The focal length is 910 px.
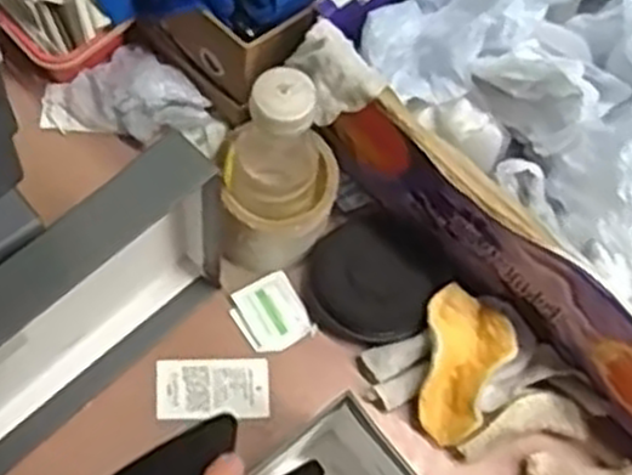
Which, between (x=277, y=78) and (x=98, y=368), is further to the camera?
(x=98, y=368)

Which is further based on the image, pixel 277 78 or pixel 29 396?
pixel 29 396

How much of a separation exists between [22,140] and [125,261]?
0.141m

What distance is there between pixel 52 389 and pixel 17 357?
0.034 metres

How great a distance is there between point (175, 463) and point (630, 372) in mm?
324

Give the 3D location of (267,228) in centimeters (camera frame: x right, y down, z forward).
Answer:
(-3.5, -0.6, 64.1)

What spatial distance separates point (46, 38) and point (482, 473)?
1.508 ft

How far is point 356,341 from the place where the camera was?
2.239ft

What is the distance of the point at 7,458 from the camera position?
62.1 centimetres

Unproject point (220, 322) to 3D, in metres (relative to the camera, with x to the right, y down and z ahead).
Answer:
(-0.072, 0.062, 0.676)

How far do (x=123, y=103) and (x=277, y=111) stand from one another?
210 mm

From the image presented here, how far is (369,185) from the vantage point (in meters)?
0.697

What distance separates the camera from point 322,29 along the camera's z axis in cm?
61.1

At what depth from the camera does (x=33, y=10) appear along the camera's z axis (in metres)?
0.690

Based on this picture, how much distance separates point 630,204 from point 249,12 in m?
0.297

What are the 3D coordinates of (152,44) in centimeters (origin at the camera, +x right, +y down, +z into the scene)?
(-13.6, -16.0, 73.9)

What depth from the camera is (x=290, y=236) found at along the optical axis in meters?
0.656

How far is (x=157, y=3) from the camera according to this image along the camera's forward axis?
0.661 m

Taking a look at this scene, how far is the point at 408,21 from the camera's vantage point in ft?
2.016

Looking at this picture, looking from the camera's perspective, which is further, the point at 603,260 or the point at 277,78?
the point at 603,260

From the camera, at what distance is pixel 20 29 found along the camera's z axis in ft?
2.295
